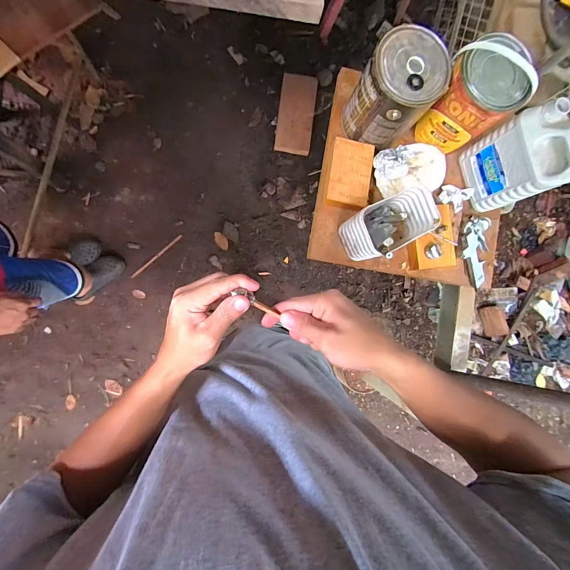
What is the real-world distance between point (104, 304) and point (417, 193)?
1413 millimetres

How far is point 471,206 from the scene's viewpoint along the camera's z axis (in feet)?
2.674

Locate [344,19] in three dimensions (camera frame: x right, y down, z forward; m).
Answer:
(0.333, -1.494, 1.640)

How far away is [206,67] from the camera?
1.537m

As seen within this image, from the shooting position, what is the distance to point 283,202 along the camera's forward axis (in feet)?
5.093

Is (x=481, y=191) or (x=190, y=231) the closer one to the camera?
(x=481, y=191)

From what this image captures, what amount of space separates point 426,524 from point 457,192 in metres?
0.802

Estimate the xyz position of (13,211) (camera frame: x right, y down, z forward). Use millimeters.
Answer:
(-1332, -362, 1410)

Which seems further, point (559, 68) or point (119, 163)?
point (119, 163)

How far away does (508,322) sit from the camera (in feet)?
5.584

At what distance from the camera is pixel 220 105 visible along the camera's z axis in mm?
1535

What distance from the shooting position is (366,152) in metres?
0.736

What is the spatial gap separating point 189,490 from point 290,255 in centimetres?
137.3

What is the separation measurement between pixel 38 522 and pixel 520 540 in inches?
15.21

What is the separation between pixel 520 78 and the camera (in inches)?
24.51

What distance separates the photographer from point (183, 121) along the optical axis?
149.2cm

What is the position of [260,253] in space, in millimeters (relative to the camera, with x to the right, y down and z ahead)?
(-132, -164, 1531)

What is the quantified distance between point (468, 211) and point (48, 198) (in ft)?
5.611

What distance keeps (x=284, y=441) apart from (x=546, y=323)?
2.173 meters

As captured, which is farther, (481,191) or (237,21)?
(237,21)

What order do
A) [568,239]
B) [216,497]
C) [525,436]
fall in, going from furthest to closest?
[568,239] → [525,436] → [216,497]

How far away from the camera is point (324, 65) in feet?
5.390

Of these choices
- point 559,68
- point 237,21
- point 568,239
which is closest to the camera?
point 559,68
